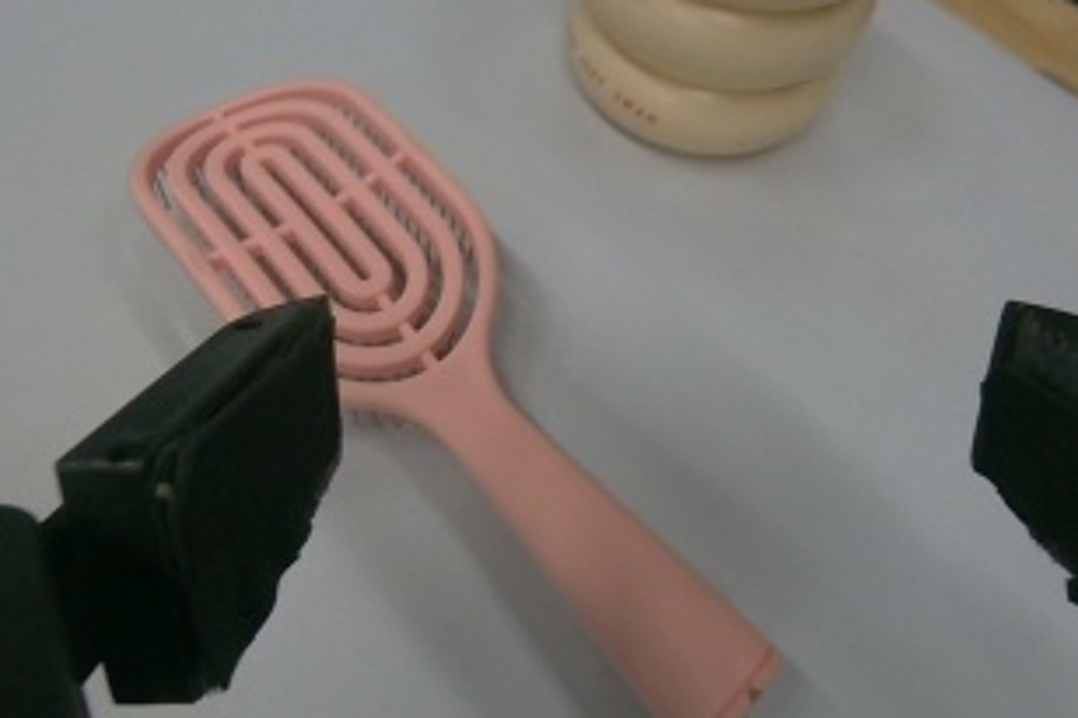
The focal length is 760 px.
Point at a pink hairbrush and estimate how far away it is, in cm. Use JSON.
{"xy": [299, 204], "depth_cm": 21.7}
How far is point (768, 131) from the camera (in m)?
0.267
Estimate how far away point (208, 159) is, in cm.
21.7
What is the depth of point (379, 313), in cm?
20.0
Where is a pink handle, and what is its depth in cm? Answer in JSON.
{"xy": [698, 660], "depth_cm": 16.3}
